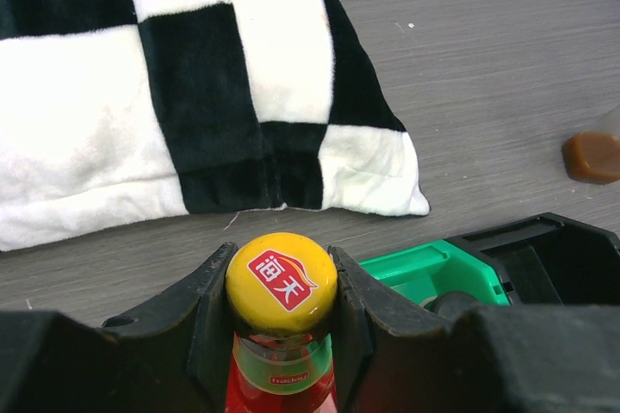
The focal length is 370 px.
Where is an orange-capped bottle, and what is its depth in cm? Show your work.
Pixel: (281, 271)
Edges: (238, 322), (327, 322)
Span in pixels = 327 - 238 = 89 px
Physical span ≈ 2.6 cm
Depth = focal length * physical span / span in pixels = 370 * 2.6 / 89 = 10.8 cm
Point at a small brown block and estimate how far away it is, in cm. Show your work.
Pixel: (595, 154)
Edges: (595, 132), (595, 182)
Span in pixels = 182 - 132 = 50 px
Physical span ≈ 5.6 cm
Depth = focal length * physical span / span in pixels = 370 * 5.6 / 50 = 41.4 cm
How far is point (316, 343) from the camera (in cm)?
11.5
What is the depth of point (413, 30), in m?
0.48
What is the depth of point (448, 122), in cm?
43.3
